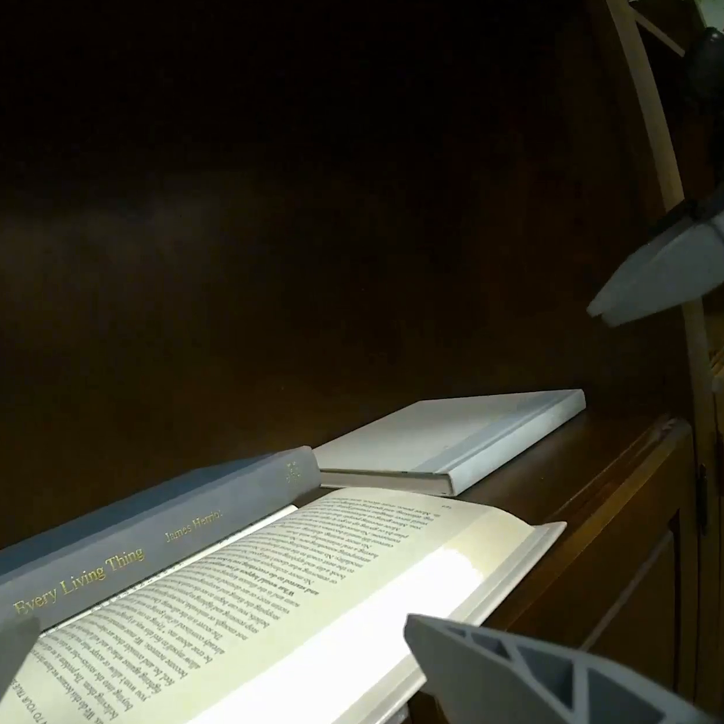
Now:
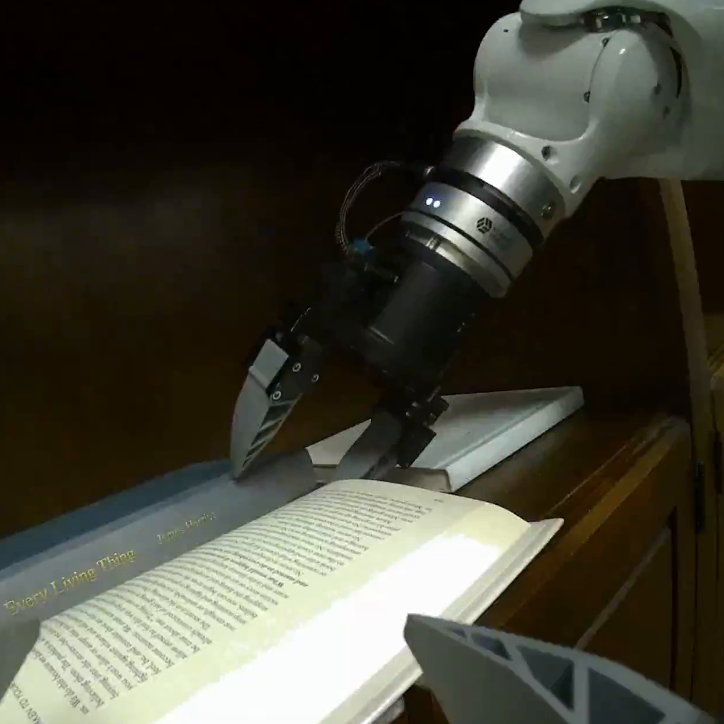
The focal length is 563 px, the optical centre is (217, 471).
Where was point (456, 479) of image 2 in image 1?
[458, 483]
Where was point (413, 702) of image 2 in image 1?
[417, 709]
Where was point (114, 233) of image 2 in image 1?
[116, 238]
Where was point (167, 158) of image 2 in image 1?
[168, 163]
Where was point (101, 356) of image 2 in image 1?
[104, 361]
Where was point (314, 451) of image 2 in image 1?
[319, 455]
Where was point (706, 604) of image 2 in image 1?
[709, 606]
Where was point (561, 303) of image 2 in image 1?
[563, 306]
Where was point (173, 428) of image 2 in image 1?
[175, 433]
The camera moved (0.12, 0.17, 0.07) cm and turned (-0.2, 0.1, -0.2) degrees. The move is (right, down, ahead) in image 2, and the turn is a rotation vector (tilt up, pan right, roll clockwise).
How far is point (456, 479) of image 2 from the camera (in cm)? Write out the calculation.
Match in image 1: (458, 483)
Lens distortion: small
With the camera's turn undone = (458, 483) rotated by (0.2, -0.1, 0.2) degrees = (457, 482)
Parallax in y = 482 − 479 = 3 px, too small to triangulate
Estimated depth ≈ 40.6 cm
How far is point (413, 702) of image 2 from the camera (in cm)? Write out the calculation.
Match in image 1: (417, 709)
Lens distortion: small
With the camera's turn undone = (417, 709) rotated by (0.2, -0.1, 0.2) degrees = (415, 707)
Parallax in y = 707 − 702 = 5 px, too small to triangulate
Estimated depth ≈ 23.4 cm
